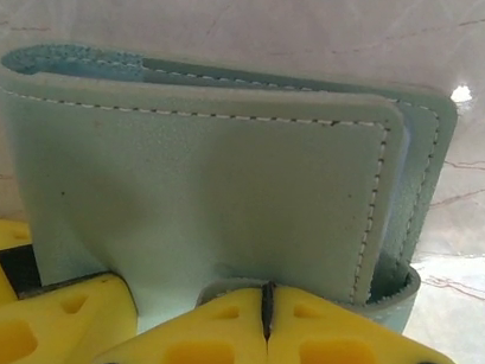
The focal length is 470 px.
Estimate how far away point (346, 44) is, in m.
0.082
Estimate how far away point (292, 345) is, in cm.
6.8
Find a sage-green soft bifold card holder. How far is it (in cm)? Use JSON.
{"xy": [195, 179], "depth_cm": 7.9}
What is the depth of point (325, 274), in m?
0.086
